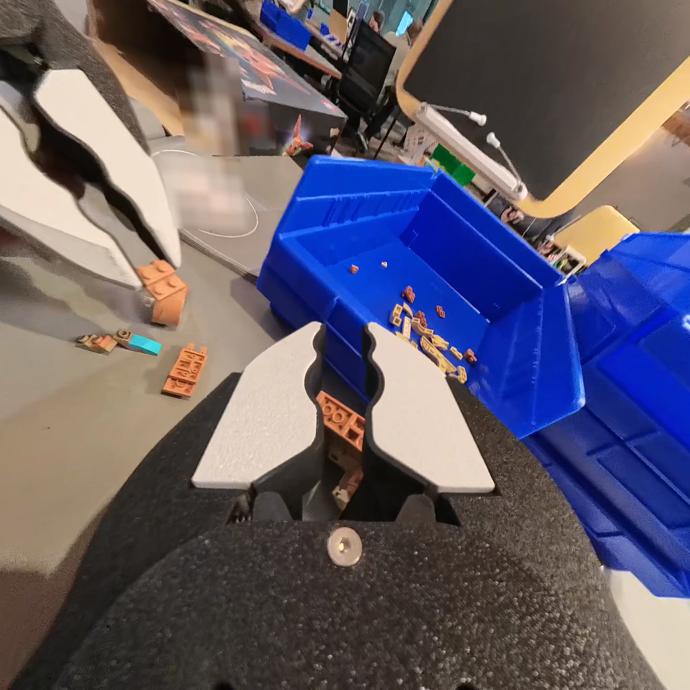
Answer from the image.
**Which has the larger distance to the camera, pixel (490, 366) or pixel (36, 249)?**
pixel (490, 366)

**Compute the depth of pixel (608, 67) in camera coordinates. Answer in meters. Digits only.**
0.373

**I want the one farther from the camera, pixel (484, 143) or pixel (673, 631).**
pixel (484, 143)

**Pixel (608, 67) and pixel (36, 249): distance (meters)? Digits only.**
0.644

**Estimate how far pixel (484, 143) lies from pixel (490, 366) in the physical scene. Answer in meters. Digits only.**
0.369

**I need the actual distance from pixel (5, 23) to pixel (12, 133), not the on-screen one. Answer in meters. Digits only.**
0.046

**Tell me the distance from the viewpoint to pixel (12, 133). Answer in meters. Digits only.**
0.115

